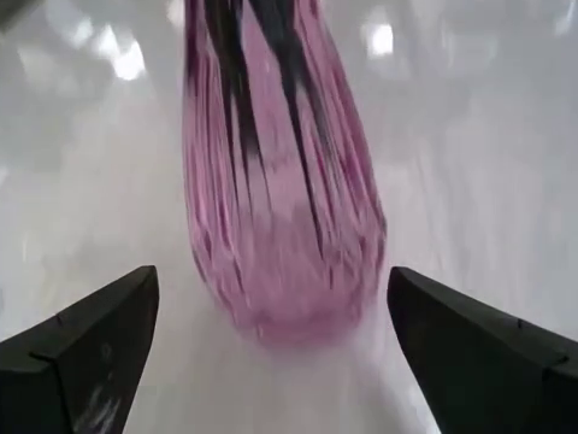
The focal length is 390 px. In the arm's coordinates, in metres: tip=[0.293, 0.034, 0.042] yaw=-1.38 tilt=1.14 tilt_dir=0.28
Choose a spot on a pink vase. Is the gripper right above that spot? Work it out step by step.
Pink vase: at (285, 80)
Spot straight below the gripper: (292, 364)
Error right in the picture ≈ 0.011 m
Error up in the picture ≈ 0.047 m
Picture right, in the arm's axes = (cos(yaw), sin(yaw)) = (cos(-1.38), sin(-1.38)) = (0.190, -0.982)
Picture up, in the arm's axes = (-sin(yaw), cos(yaw)) = (0.982, 0.190)
Move = error right × picture right + error up × picture up = 0.011 × (0.190, -0.982) + 0.047 × (0.982, 0.190) = (0.048, -0.002) m
New position = tip + move = (0.293, 0.034) + (0.048, -0.002) = (0.341, 0.032) m
Distance to move = √(0.048² + (-0.002)²) = 0.048 m
Lined up (within 0.02 m)? 0.048 ≥ 0.02, so no
